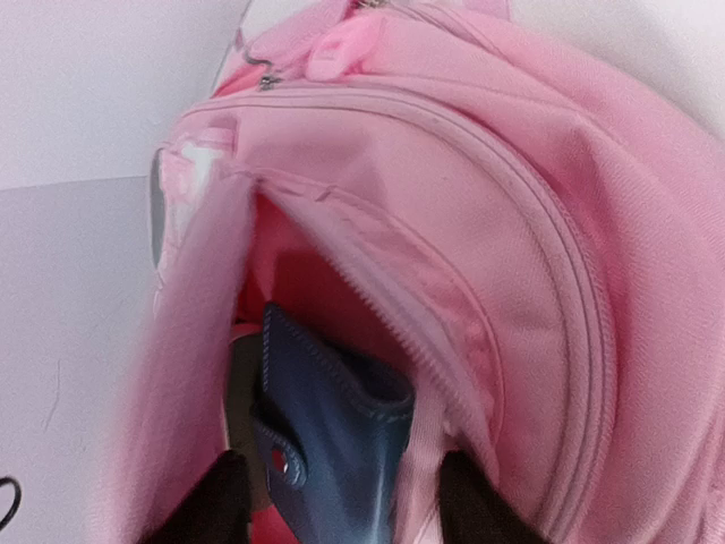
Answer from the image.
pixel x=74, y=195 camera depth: 22.8 inches
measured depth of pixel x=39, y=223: 20.6 inches
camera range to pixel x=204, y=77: 19.1 inches
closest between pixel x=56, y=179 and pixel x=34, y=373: pixel x=34, y=373
